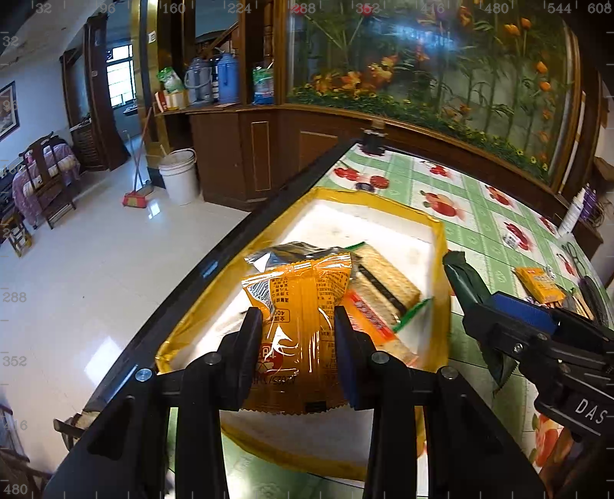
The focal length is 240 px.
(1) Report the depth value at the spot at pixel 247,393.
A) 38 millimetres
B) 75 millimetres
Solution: B)
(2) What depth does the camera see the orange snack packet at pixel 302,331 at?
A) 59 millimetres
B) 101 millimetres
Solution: B)
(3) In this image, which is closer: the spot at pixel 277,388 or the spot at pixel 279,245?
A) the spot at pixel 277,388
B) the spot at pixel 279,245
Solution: A)
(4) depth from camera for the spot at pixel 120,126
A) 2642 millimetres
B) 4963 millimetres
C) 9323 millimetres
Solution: A)
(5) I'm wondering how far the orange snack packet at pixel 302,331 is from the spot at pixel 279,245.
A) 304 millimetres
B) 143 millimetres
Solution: B)
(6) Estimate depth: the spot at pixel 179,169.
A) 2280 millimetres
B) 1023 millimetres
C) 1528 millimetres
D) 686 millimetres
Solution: C)
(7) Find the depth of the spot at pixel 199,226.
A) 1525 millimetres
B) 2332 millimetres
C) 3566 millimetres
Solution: A)
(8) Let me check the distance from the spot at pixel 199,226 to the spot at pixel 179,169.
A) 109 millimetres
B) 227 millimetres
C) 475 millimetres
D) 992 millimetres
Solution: C)
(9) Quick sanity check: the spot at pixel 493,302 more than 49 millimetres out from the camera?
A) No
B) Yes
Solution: B)
